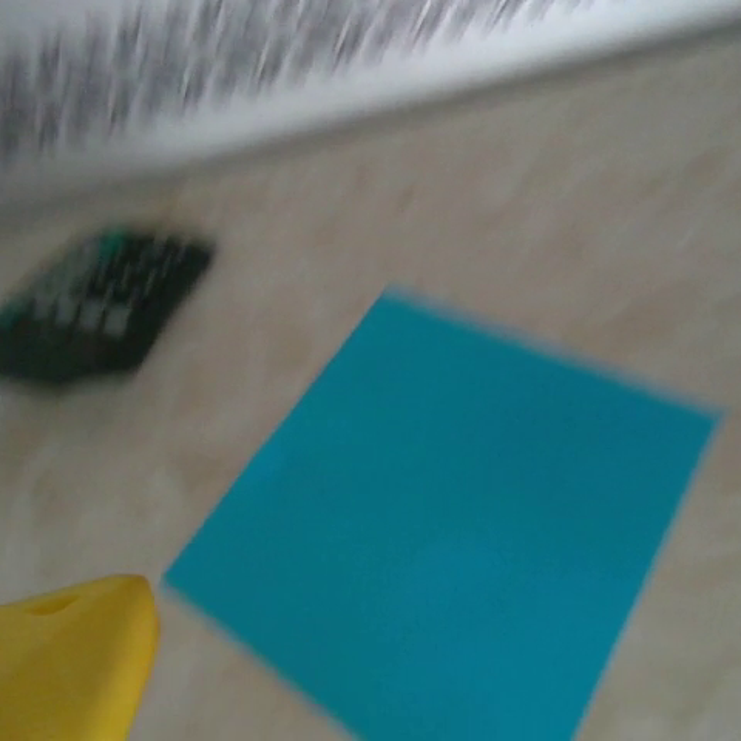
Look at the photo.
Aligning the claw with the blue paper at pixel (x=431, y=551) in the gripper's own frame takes 0.9 cm to the left and 11.7 cm down.
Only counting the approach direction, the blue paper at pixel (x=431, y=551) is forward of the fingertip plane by 14.3 cm.
